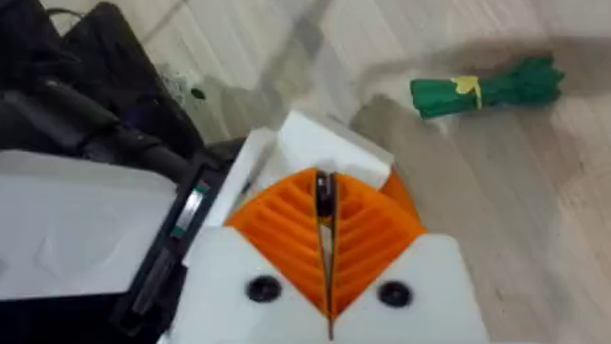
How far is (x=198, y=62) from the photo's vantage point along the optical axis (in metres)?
0.41

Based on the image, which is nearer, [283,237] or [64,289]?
[283,237]

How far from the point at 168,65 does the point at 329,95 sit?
0.15 m

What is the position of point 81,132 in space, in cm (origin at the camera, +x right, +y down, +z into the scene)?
(-10.9, -1.9, 23.8)

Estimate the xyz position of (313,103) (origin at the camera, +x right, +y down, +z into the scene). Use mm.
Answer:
(7, -56, 391)

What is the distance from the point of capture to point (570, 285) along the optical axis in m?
0.36

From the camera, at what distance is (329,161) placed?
8.45 inches

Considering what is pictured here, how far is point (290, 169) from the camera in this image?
0.687ft

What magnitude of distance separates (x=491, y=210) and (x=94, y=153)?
278 millimetres

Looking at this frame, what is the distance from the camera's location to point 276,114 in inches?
15.86

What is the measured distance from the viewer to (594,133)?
1.084 ft

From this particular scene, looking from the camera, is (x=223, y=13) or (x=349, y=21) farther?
(x=223, y=13)

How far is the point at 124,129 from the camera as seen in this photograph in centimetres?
25.0

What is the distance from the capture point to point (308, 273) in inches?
4.83

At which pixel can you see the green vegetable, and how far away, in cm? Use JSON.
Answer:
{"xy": [486, 91], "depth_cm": 32.5}

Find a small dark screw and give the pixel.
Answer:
(323, 194)

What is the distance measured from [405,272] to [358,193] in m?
0.04

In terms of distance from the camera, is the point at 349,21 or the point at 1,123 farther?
the point at 349,21

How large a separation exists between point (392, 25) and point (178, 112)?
198 mm
